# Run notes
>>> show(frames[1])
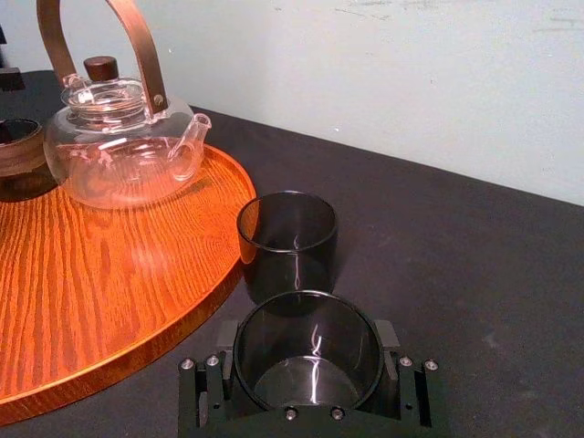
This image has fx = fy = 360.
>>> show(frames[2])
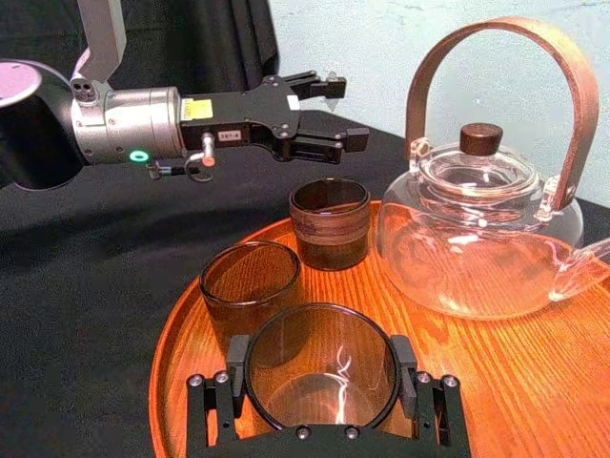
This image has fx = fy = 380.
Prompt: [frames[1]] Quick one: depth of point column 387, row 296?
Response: roughly 25.4 centimeters

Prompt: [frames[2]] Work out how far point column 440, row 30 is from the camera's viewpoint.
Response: roughly 50.1 centimeters

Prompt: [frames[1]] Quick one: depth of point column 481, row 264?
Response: roughly 27.7 centimeters

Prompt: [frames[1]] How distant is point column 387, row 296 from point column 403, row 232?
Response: roughly 7.6 centimeters

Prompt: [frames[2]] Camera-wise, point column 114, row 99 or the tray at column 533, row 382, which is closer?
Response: the tray at column 533, row 382

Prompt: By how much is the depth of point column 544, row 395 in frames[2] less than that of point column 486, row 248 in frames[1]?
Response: 7.6 centimeters

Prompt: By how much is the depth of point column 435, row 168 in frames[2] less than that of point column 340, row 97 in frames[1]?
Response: 15.2 centimeters

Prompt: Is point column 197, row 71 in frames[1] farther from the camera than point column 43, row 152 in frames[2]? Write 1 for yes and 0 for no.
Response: 1

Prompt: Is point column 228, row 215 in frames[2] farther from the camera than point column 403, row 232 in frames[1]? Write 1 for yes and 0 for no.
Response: 1

